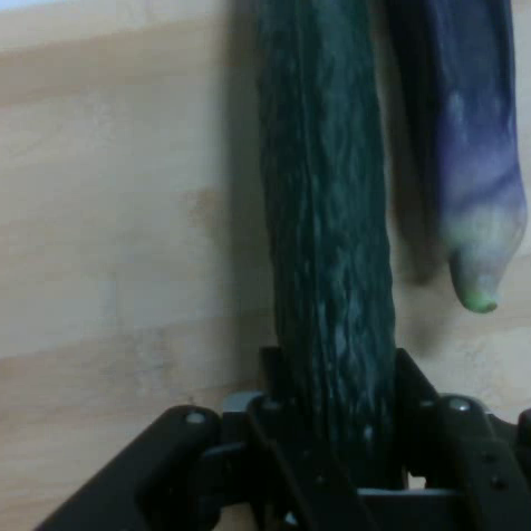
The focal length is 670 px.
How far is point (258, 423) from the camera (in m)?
0.128
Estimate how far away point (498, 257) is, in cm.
20.6
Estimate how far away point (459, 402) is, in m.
0.137
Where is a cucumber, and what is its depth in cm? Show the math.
Pixel: (320, 132)
Opposite edges: (271, 244), (386, 237)
Apparent size = sqrt((386 - 271)^2 + (244 - 237)^2) = 115 px
Physical size ≈ 2.8 cm
Distance = focal length * physical size / apparent size = 670 * 2.8 / 115 = 16.3 cm
